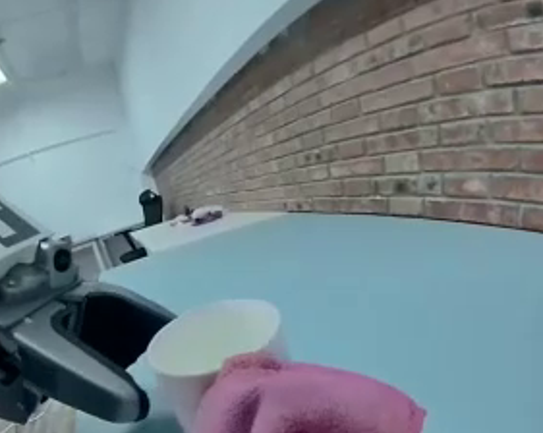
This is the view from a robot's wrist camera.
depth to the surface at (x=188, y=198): 2.70 m
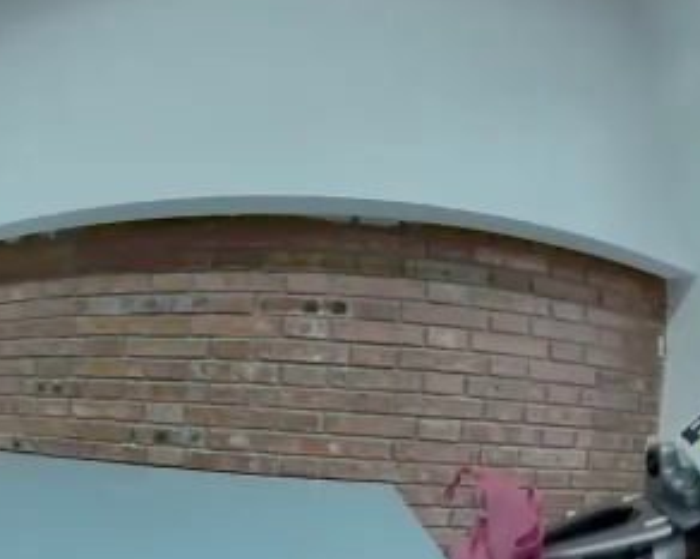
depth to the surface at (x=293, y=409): 0.83 m
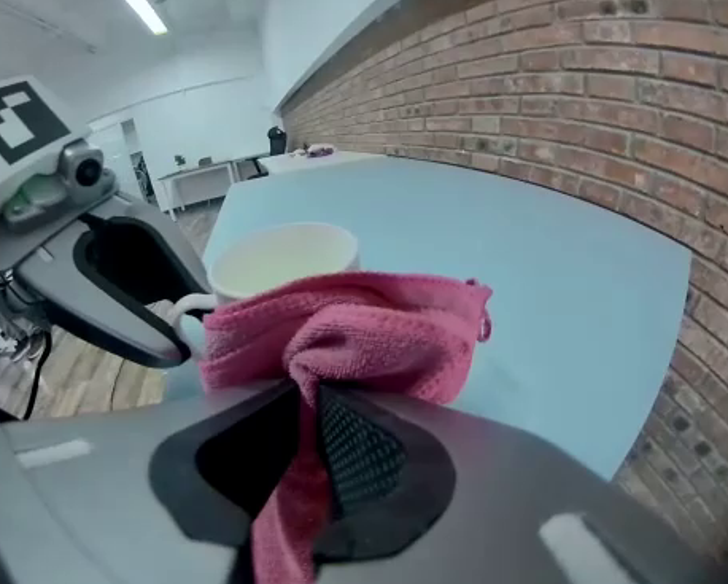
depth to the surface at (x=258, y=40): 2.38 m
